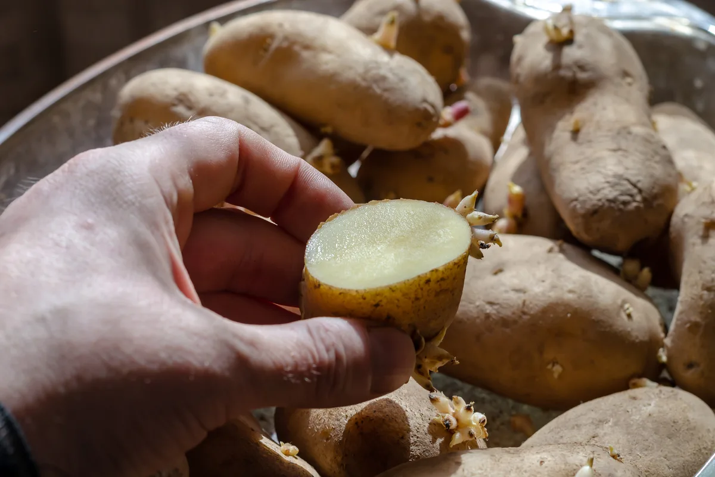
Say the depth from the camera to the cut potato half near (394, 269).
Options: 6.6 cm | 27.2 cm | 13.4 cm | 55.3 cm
27.2 cm
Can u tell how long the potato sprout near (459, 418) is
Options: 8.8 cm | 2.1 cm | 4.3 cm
2.1 cm
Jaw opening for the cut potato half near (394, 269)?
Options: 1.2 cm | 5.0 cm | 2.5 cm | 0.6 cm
5.0 cm
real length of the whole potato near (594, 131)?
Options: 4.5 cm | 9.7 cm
9.7 cm
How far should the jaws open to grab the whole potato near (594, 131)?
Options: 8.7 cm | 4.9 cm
4.9 cm
